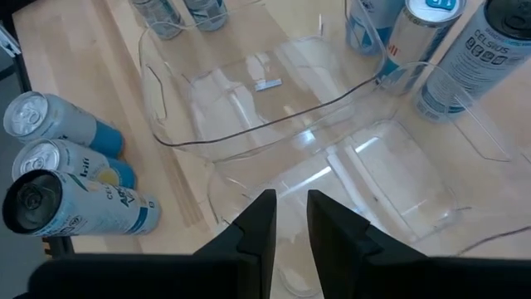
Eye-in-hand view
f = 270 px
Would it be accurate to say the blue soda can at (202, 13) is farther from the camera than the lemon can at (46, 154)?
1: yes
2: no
1
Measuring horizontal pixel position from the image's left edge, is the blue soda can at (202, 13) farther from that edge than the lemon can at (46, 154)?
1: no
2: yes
2
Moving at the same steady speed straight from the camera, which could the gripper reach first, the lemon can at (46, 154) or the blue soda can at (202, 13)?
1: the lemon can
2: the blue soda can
1
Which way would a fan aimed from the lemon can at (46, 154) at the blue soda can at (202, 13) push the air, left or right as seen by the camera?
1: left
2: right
2
